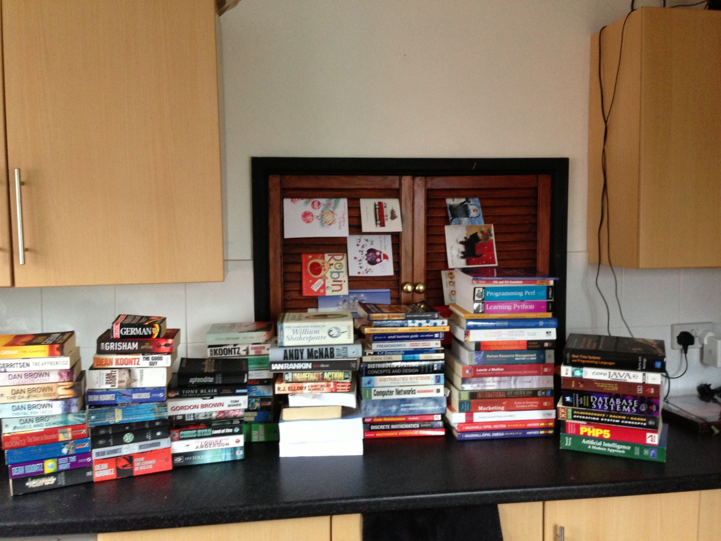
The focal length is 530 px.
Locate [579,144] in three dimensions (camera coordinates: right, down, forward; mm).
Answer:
(756, -433, 1827)

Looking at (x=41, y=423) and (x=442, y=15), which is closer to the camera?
(x=41, y=423)

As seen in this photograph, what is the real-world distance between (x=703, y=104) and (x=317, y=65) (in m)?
1.18

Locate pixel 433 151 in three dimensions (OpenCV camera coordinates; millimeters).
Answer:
(242, -397, 1765)

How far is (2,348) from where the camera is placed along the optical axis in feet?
4.28

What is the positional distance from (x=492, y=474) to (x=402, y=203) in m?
0.88

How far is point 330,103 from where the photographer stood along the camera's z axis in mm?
1718

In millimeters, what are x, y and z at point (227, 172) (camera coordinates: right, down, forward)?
(-428, -315, 1697)

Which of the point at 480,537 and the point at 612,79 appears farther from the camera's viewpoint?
the point at 612,79

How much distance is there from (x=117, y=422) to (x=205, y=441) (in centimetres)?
23

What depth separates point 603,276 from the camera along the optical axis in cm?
188

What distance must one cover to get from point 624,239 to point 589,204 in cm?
23

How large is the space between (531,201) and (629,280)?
459mm

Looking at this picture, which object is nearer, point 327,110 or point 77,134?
point 77,134

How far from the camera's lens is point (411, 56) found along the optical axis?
173cm

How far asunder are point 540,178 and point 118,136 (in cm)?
133

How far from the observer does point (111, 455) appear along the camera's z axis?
135 cm

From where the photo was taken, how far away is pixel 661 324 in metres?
1.93

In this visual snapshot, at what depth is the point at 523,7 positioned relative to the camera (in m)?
1.76

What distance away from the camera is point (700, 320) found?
195cm

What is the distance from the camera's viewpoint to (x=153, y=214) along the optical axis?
52.2 inches
